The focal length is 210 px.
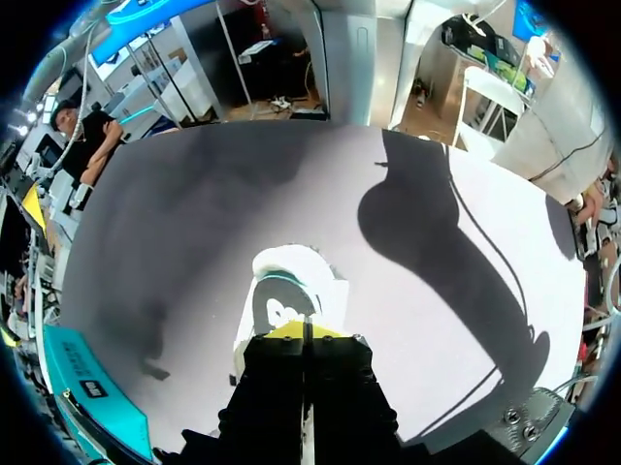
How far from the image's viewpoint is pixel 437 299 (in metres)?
0.21

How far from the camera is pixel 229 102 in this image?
155.1 centimetres

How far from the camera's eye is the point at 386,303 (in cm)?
22.0

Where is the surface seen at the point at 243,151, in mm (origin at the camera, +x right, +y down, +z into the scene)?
(-120, -157, 340)

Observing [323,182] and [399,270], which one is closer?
[399,270]

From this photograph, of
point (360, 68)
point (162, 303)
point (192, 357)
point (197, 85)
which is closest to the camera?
point (192, 357)

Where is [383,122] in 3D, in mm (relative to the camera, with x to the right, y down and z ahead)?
(276, -423, 634)

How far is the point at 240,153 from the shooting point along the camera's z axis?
0.34 meters

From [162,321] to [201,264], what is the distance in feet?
0.39

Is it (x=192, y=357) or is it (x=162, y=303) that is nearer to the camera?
(x=192, y=357)

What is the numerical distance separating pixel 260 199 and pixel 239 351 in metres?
0.22

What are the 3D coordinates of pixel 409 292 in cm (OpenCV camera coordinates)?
(12.3, 6.6, 22.1)

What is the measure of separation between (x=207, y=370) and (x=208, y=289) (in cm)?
11.6

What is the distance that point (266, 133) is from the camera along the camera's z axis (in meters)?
0.35

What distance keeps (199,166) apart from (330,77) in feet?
1.68

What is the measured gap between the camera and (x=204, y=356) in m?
0.22

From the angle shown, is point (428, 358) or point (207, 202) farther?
point (207, 202)

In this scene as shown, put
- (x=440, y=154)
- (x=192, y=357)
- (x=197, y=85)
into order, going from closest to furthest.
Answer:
(x=192, y=357), (x=440, y=154), (x=197, y=85)

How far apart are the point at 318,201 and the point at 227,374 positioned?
10.41 inches

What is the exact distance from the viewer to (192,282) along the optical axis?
25.7cm

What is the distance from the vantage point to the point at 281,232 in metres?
0.27

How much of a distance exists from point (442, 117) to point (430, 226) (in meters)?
1.89

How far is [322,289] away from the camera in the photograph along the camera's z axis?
5.68 inches
